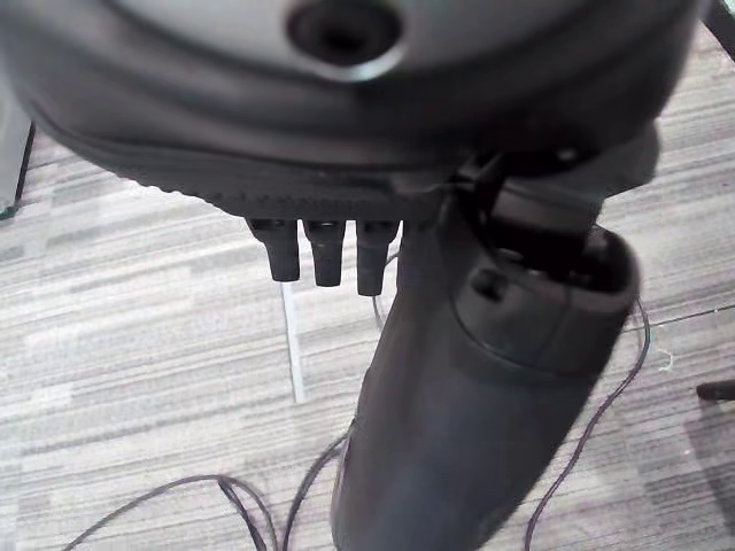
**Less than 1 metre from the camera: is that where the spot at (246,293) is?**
yes

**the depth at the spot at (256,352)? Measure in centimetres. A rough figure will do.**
63 centimetres

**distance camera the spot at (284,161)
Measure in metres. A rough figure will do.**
0.08 metres

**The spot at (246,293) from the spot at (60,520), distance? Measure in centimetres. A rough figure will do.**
48 centimetres

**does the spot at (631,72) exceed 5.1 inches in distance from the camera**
no

